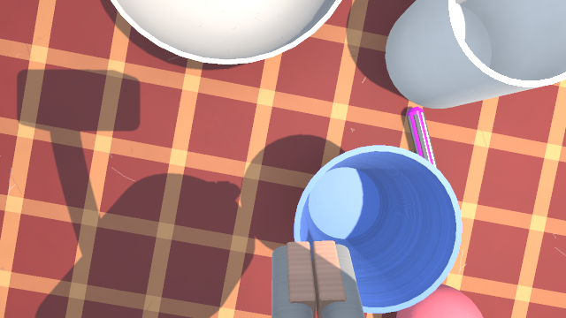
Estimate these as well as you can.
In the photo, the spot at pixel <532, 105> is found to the right of the gripper.
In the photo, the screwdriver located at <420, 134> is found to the right of the gripper.
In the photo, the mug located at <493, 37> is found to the right of the gripper.
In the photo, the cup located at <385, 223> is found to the right of the gripper.
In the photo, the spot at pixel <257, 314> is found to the left of the gripper.
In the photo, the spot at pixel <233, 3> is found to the left of the gripper.
